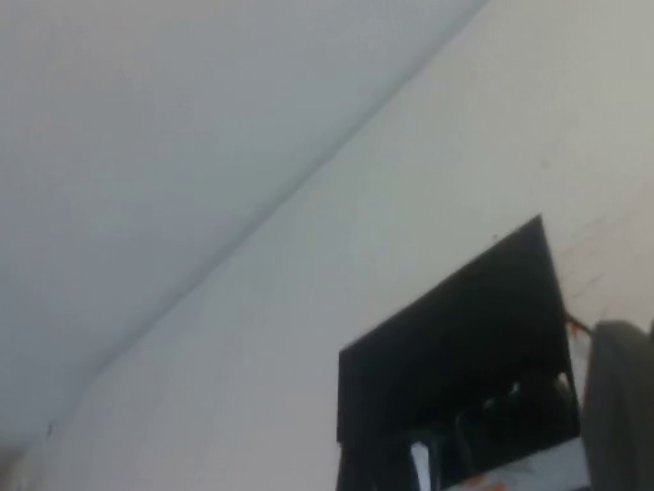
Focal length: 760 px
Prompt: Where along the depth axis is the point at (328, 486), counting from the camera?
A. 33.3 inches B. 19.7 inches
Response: B

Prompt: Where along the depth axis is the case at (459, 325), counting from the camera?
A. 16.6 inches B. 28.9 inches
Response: A

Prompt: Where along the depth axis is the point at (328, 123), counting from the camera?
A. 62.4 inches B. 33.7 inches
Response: B

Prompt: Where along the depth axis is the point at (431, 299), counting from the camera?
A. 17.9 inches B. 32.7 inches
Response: A

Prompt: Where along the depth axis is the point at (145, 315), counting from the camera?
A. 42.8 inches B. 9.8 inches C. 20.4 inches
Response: A

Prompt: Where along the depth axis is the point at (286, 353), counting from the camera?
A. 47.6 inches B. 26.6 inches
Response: B

